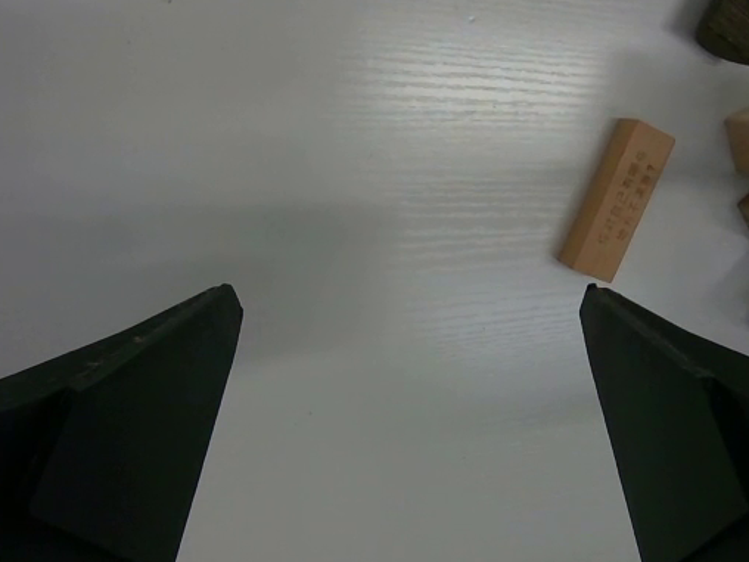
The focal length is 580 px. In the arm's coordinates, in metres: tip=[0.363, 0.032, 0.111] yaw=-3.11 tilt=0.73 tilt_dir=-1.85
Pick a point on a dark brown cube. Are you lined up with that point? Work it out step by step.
Dark brown cube: pixel (740, 21)
Spot straight below the gripper: (353, 228)
Gap right in the image ≈ 0.176 m
Gap up in the image ≈ 0.088 m
Image right, in the arm's axes = (cos(yaw), sin(yaw)) = (cos(-3.11), sin(-3.11)) = (-1.000, -0.032)
Image up, in the arm's axes = (-sin(yaw), cos(yaw)) = (0.032, -1.000)
Move = gap right × image right + gap up × image up = 0.176 × (-1.000, -0.032) + 0.088 × (0.032, -1.000) = (-0.173, -0.094) m
Target = tip + move = (0.363, 0.032) + (-0.173, -0.094) = (0.190, -0.062) m
Length of the move = √((-0.173)² + (-0.094)²) = 0.197 m
Lined up (within 0.02 m)? 0.197 ≥ 0.02, so no
